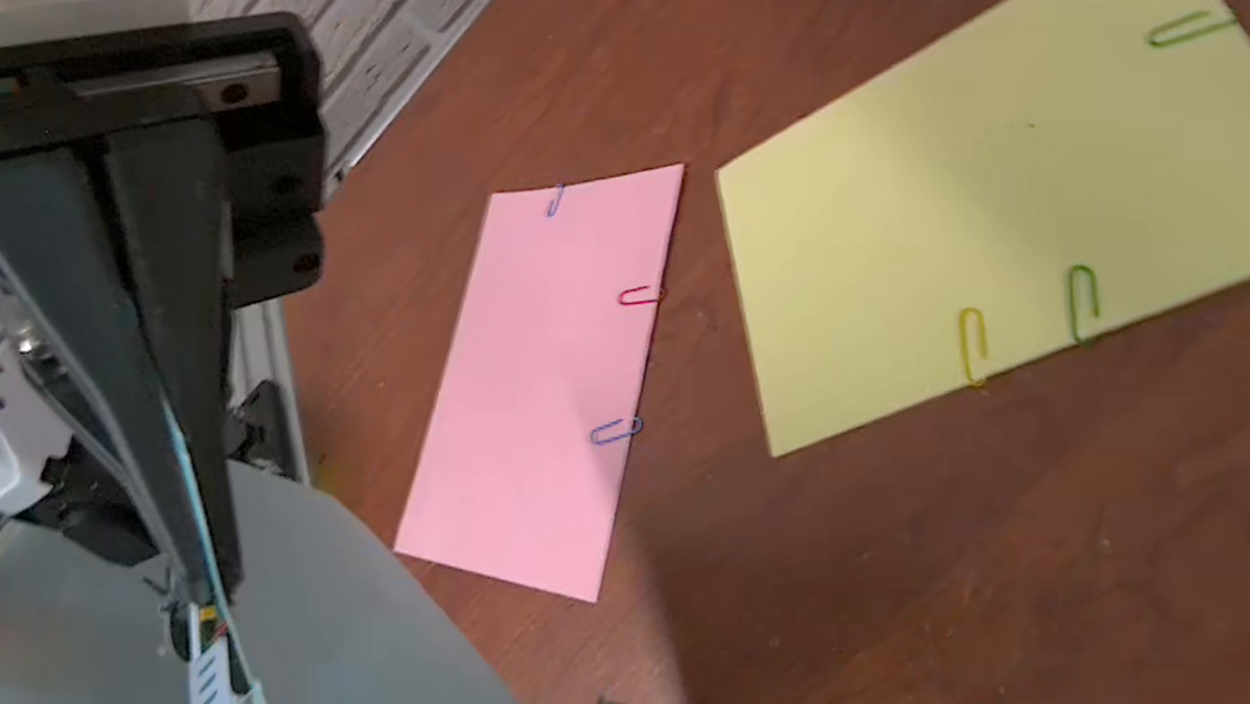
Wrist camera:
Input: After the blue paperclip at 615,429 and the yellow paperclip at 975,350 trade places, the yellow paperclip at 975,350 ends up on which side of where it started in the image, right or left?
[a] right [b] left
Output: [b]
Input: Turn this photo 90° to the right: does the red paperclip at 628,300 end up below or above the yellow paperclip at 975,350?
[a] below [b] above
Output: [b]
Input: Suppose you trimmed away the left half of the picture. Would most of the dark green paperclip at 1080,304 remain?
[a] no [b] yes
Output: [b]
